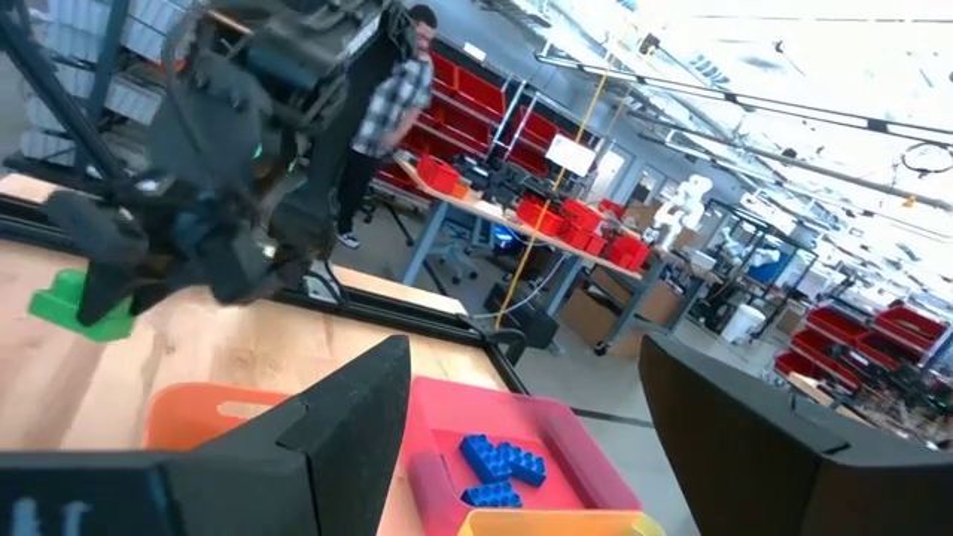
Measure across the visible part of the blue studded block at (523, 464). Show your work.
Actual size ≈ 6.7 cm
Edge pixels: (498, 452), (546, 476)
Apparent size = √((546 - 498)² + (476 - 452)²) = 54 px
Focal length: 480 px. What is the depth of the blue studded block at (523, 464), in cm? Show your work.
Distance from the camera = focal length × actual size / apparent size = 480 × 6.7 / 54 = 59.6 cm
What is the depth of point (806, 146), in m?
4.817
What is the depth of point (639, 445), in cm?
276.2
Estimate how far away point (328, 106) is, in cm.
37.8
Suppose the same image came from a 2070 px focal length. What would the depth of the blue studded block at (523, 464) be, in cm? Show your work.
Distance from the camera = focal length × actual size / apparent size = 2070 × 6.7 / 54 = 256.8 cm
